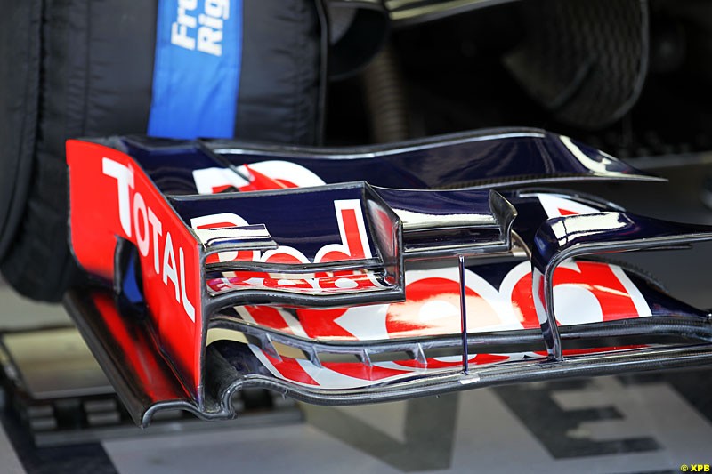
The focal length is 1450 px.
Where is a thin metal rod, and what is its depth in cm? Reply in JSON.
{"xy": [463, 316], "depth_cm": 135.4}
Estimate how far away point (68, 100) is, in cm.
167.1
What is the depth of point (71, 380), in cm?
177.8
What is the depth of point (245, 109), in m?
1.74
